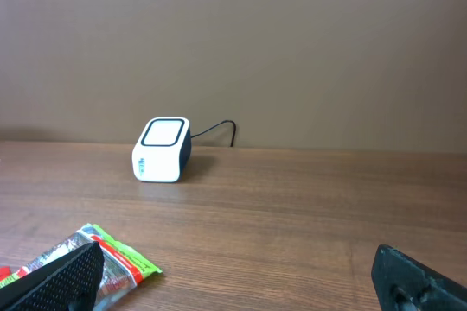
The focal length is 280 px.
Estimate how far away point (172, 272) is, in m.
0.324
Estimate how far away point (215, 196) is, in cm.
46.7
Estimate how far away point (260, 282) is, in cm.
30.9
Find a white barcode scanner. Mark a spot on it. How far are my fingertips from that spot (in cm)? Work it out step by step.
Where the fingertips would meet: pixel (237, 257), depth ≈ 9.5 cm
White barcode scanner: pixel (163, 147), depth ≈ 50.3 cm
Ahead = object depth − fingertip depth = 50.3 − 9.5 = 40.8 cm
Right of the fingertips ≈ -13.4 cm
Down from the fingertips ≈ -4.8 cm
Total distance = √(ahead² + right² + down²) = √(40.8² + (-13.4)² + (-4.8)²) = 43.2 cm
